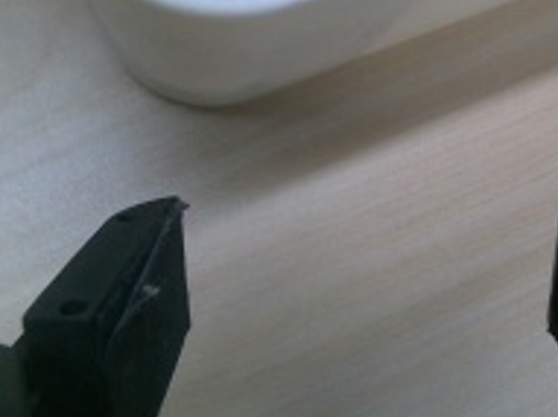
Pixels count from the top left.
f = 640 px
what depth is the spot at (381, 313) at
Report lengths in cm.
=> The spot at (381, 313) sits about 16 centimeters away.
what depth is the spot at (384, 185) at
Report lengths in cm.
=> The spot at (384, 185) sits about 17 centimeters away.
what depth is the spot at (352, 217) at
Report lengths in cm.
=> The spot at (352, 217) sits about 17 centimeters away.
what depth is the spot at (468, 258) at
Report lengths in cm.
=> The spot at (468, 258) sits about 17 centimeters away.
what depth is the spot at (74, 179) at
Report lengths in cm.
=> The spot at (74, 179) sits about 16 centimeters away.
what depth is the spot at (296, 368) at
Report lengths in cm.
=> The spot at (296, 368) sits about 16 centimeters away.
